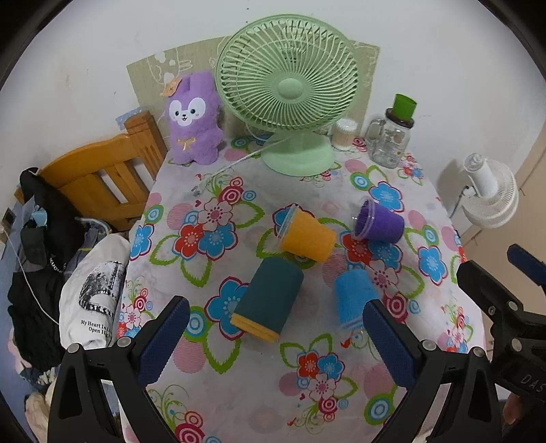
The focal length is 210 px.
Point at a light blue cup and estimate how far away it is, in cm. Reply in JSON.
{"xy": [353, 297], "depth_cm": 24.8}
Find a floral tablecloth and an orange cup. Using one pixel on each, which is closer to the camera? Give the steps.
Floral tablecloth: pixel (239, 368), depth ≈ 25.1 cm
Orange cup: pixel (307, 234), depth ≈ 29.2 cm
Depths: 25.1 < 29.2
Closer to the camera: floral tablecloth
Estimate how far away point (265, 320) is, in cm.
23.7
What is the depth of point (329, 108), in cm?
26.4
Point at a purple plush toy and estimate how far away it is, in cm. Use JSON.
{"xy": [195, 118], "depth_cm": 37.0}
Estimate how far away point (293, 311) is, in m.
0.294
